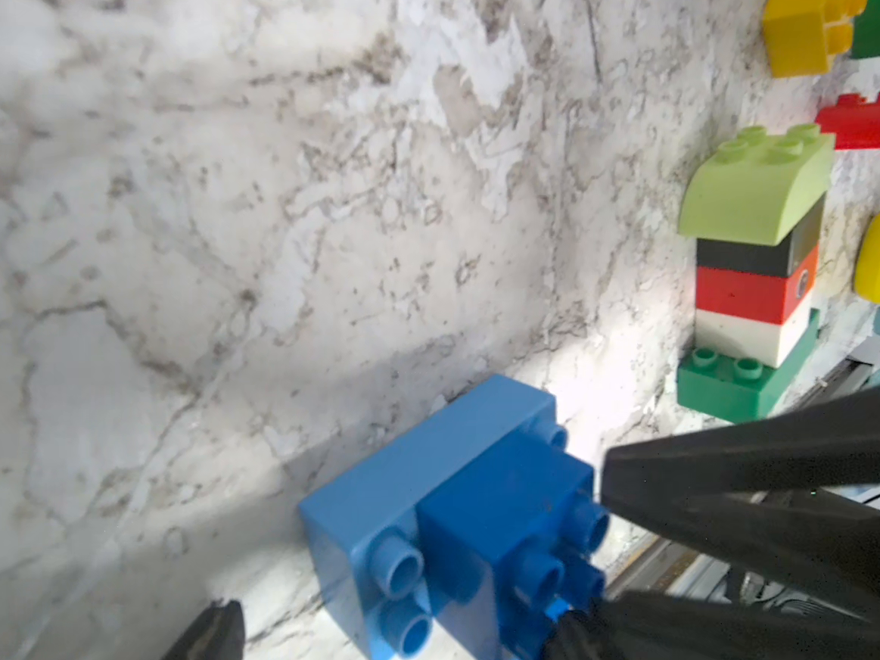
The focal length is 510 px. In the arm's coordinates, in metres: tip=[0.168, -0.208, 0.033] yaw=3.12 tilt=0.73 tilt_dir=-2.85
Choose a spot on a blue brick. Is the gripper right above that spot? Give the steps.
Blue brick: pixel (378, 568)
Where the gripper would land: (374, 615)
Offset right in the picture ≈ -0.001 m
Offset up in the picture ≈ 0.011 m
Picture right, in the arm's axes = (cos(yaw), sin(yaw)) = (cos(3.12), sin(3.12)) = (-1.000, 0.022)
Picture up, in the arm's axes = (-sin(yaw), cos(yaw)) = (-0.022, -1.000)
Move = offset right × picture right + offset up × picture up = -0.001 × (-1.000, 0.022) + 0.011 × (-0.022, -1.000) = (0.001, -0.011) m
New position = tip + move = (0.168, -0.208) + (0.001, -0.011) = (0.169, -0.219) m
Length of the move = √(0.001² + (-0.011)²) = 0.011 m
Lined up (within 0.02 m)? 0.011 < 0.02, so yes
